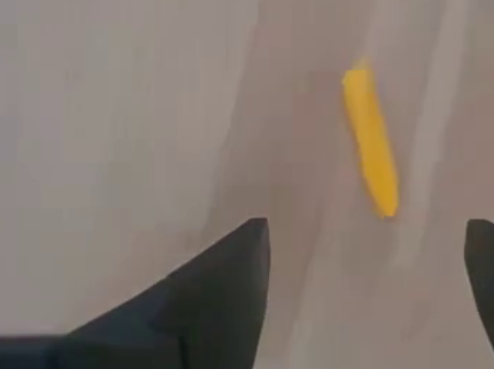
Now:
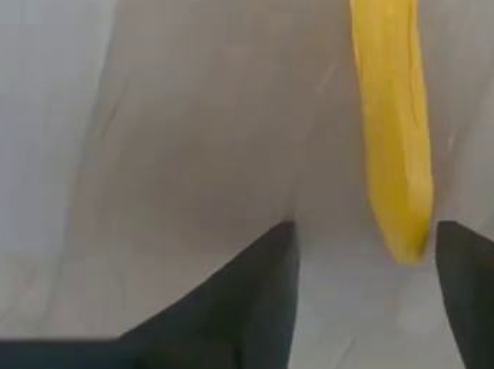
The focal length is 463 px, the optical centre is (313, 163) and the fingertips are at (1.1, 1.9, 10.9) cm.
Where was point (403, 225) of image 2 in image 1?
[382, 191]
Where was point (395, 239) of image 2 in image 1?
[381, 201]
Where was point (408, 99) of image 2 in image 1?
[377, 133]
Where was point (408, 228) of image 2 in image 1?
[386, 192]
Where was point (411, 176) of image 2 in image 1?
[385, 164]
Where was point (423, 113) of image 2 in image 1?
[385, 137]
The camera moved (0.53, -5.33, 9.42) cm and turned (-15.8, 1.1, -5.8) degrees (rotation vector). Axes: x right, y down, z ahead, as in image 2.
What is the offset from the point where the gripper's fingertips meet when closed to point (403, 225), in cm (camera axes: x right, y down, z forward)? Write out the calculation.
In image 1: (382, 191)
Lens distortion: small
With the camera's turn undone = (382, 191) rotated by (15.8, -1.1, 5.8) degrees = (377, 69)
Shift in y = 69 - 225 = -156 px
Pixels from centre = 69 - 163 = -94 px
Depth = (focal length * move down - pixels from centre * move ahead) / shift = (463 * (-5.33) - (-94) * 9.42) / (-156) = (-2467.79 - (-885.48)) / (-156) = -1582.31 / (-156) = 10.1 cm
Right of the camera = (x - centre x) * depth / focal length = (403 - 313) * 10.1 / 463 = 2.0 cm
Down from the camera = (y - centre y) * depth / focal length = (225 - 163) * 10.1 / 463 = 1.4 cm
From the fingertips = (right, down, depth) - fingertips = (2.0, 1.4, 10.1) - (1.1, 1.9, 10.9) = (0.9, -0.5, -0.8) cm
Is that point where the fingertips would close? yes
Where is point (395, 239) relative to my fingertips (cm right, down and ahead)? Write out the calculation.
In image 1: (381, 201)
Lens distortion: small
With the camera's turn undone = (381, 201) rotated by (15.8, -1.1, 5.8) degrees = (375, 79)
Shift in y = 79 - 239 = -160 px
Pixels from centre = 79 - 163 = -84 px
Depth = (focal length * move down - pixels from centre * move ahead) / shift = (463 * (-5.33) - (-84) * 9.42) / (-160) = (-2467.79 - (-791.28)) / (-160) = -1676.51 / (-160) = 10.5 cm
Right of the camera = (x - centre x) * depth / focal length = (395 - 313) * 10.5 / 463 = 1.9 cm
Down from the camera = (y - centre y) * depth / focal length = (239 - 163) * 10.5 / 463 = 1.7 cm
From the fingertips = (right, down, depth) - fingertips = (1.9, 1.7, 10.5) - (1.1, 1.9, 10.9) = (0.8, -0.2, -0.4) cm
Is that point where the fingertips would close? yes
